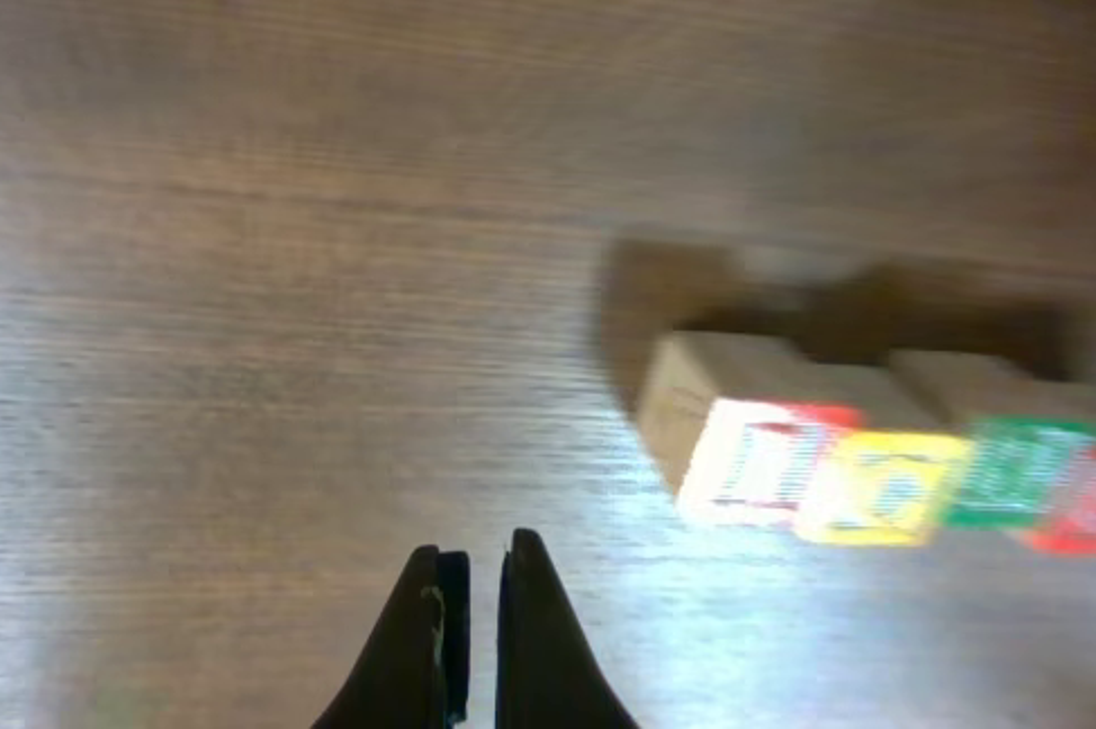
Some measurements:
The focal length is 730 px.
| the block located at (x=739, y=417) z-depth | 14.5 cm. |
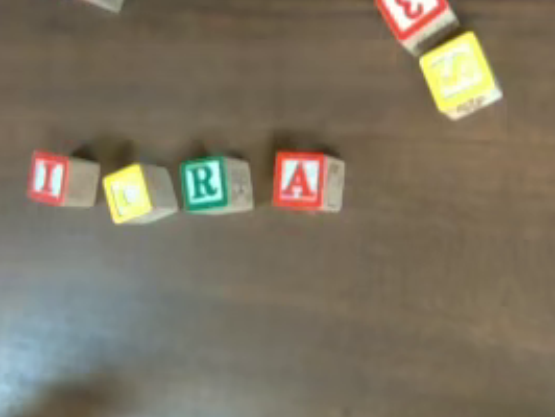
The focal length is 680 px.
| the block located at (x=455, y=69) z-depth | 34.4 cm. |
